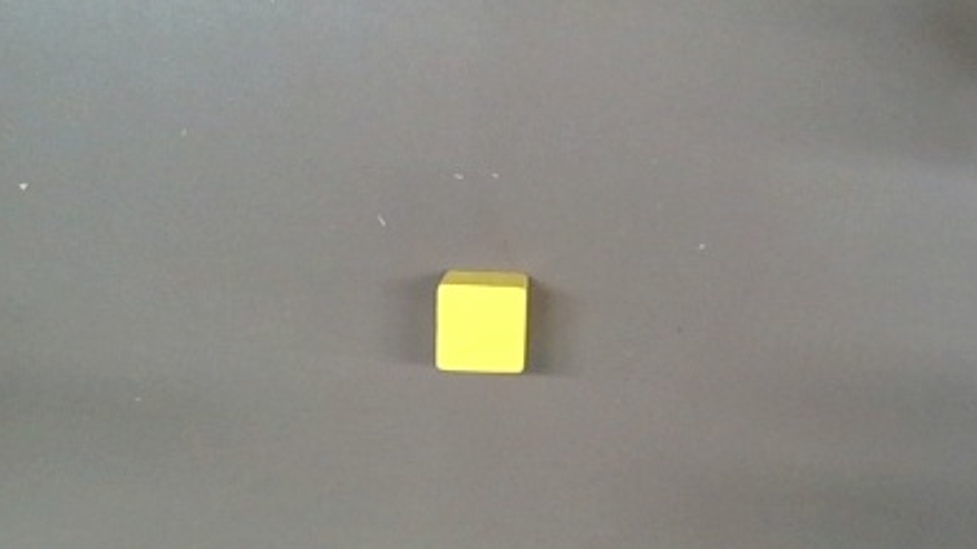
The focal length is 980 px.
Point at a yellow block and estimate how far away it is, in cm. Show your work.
Position in the image: (482, 321)
Edge pixels: (434, 322), (532, 322)
Size in pixels = 532 - 434 = 98 px
Actual size: about 5.5 cm
Depth = focal length * actual size / size in pixels = 980 * 5.5 / 98 = 55.0 cm
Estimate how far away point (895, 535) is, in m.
0.614
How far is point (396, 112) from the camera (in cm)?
57.8
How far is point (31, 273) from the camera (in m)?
0.599
